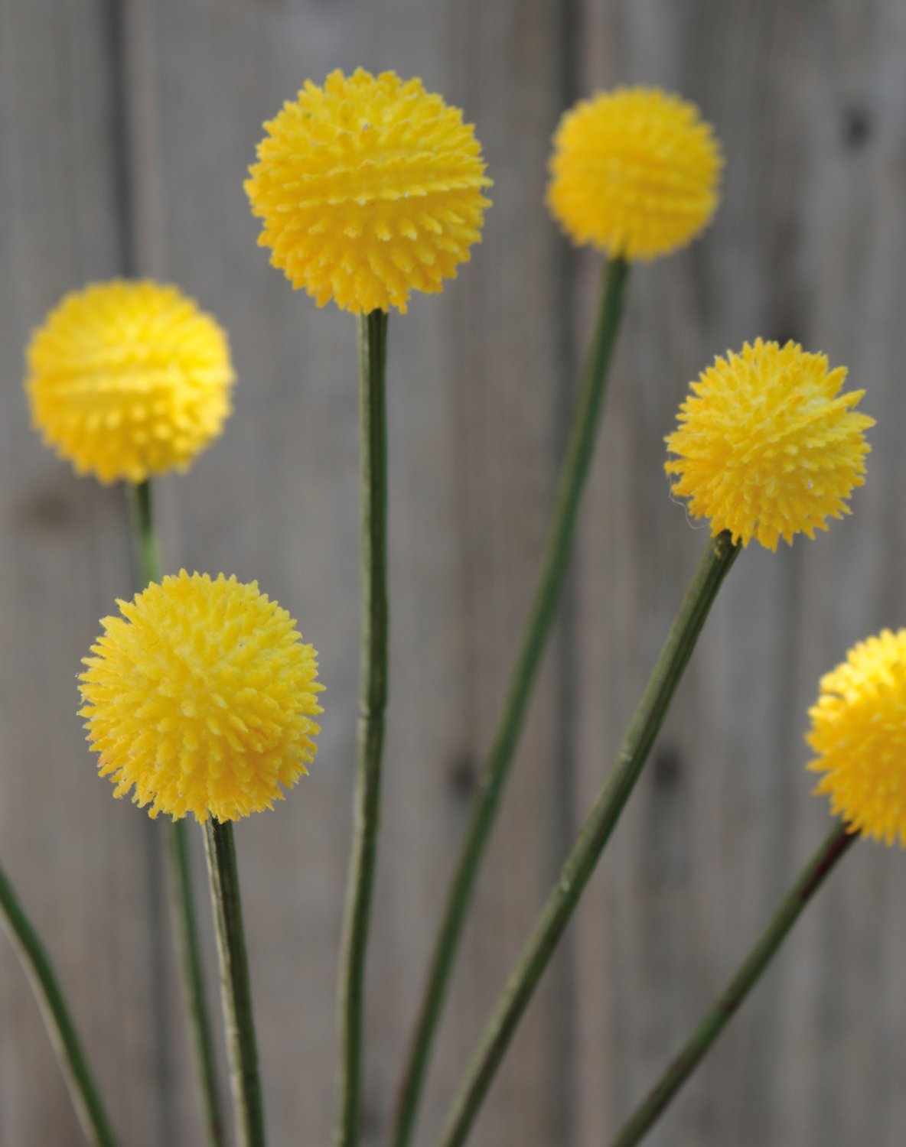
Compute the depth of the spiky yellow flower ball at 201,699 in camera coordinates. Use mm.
222
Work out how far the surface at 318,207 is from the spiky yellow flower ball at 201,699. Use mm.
69
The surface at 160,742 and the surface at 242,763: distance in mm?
10
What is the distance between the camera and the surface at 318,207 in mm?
243
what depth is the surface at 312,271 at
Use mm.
248
